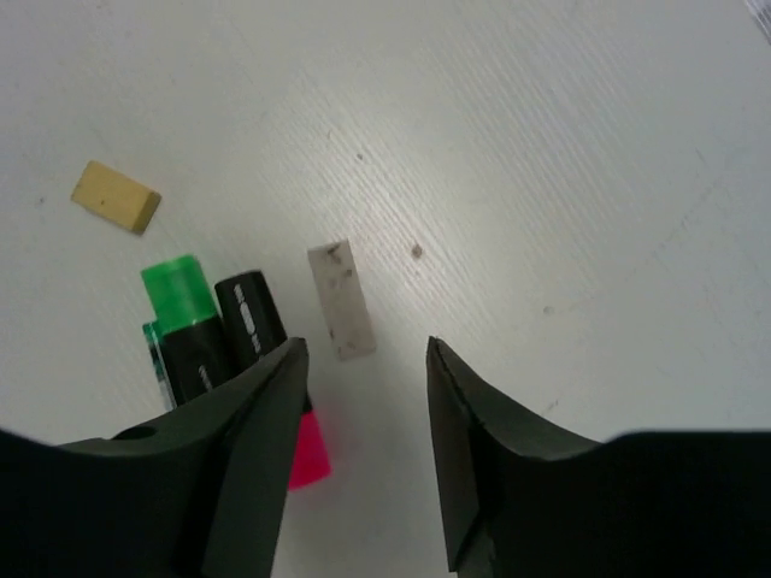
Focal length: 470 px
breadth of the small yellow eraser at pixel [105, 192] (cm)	2.2
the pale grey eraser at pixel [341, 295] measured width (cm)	2.0
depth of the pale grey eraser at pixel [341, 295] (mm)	226
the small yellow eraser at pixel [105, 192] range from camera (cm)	22.0
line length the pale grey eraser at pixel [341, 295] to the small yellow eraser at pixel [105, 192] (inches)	4.8
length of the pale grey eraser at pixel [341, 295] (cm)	5.6
